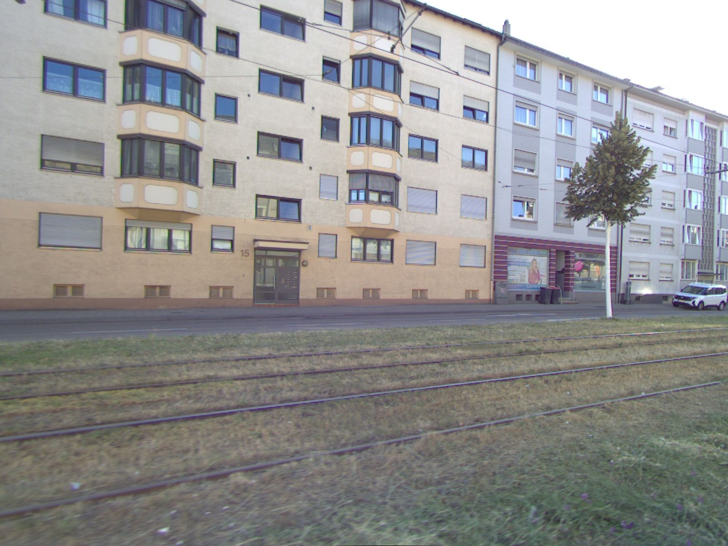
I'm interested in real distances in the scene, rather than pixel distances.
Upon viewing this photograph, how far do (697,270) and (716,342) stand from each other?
32.4 meters

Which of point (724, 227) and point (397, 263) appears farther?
point (724, 227)

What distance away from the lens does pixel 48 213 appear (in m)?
17.4

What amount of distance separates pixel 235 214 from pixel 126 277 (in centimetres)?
491

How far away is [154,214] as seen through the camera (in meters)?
18.9

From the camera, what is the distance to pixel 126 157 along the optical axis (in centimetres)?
1817

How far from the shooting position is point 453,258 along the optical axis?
1004 inches

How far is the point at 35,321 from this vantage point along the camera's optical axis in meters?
13.2

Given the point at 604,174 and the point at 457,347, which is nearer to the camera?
the point at 457,347

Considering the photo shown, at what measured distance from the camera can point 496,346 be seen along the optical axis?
29.7 feet

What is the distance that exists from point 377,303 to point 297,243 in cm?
480

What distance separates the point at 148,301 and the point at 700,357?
18.4m

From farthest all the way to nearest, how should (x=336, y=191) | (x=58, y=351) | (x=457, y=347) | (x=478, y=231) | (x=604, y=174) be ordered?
(x=478, y=231) > (x=336, y=191) > (x=604, y=174) > (x=457, y=347) > (x=58, y=351)

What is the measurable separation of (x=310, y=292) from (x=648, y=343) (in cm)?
1487

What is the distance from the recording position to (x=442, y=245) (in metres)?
25.2

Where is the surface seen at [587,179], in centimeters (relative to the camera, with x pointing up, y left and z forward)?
(349, -864, 1687)

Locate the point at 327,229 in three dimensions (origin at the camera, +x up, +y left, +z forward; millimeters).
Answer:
(2074, 1771, 22192)

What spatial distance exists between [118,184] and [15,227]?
3.63 metres

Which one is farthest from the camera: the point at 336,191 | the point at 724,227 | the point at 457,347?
the point at 724,227

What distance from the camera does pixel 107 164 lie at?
59.5 ft

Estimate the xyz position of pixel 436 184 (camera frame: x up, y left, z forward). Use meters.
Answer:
(4.78, -4.08, 24.88)

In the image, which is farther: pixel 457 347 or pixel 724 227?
pixel 724 227

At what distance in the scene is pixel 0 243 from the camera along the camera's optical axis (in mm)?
16745
